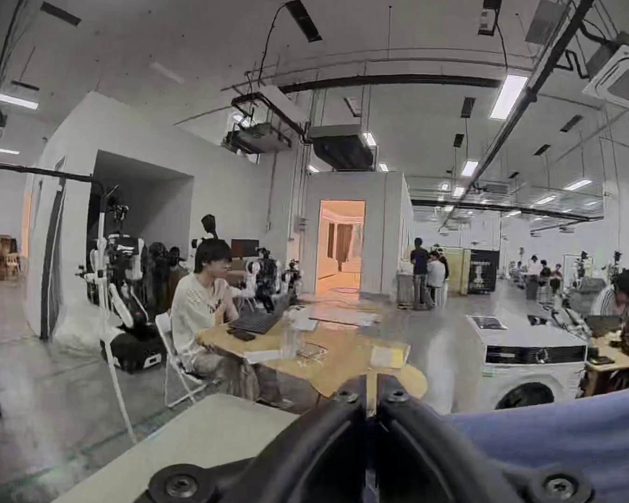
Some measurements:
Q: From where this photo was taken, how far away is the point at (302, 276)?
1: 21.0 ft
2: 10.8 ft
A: 1
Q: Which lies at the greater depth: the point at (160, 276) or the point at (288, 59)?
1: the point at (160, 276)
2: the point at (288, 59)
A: 2
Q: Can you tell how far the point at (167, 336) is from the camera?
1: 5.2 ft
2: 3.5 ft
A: 1
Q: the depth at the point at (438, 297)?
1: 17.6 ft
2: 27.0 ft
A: 1
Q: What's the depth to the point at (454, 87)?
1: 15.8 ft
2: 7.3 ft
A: 1
